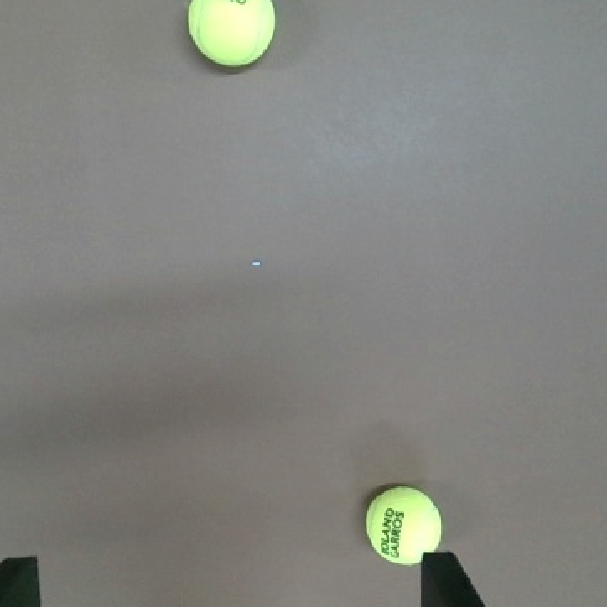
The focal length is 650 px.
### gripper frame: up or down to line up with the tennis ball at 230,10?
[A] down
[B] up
B

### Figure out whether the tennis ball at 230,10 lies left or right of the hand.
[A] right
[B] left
B

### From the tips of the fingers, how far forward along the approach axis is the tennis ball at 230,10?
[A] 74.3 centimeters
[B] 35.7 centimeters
B

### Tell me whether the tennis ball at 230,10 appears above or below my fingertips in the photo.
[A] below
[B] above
B

